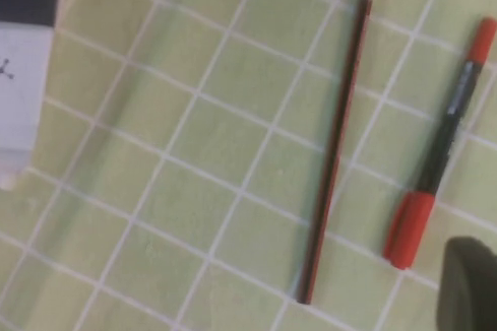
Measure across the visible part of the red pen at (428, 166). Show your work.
True size ≈ 14.2 cm
Edges: (393, 265), (482, 18)
Size in the image = √((482 − 393)² + (265 − 18)²) = 263 px
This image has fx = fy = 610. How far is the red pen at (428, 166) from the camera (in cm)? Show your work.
Depth = focal length × true size / size in the image = 610 × 14.2 / 263 = 32.9 cm
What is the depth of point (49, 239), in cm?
34.5
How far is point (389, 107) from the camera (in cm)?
33.5
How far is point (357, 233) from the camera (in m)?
0.33
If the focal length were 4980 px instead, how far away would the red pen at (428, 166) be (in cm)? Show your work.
Depth = focal length × true size / size in the image = 4980 × 14.2 / 263 = 268.9 cm
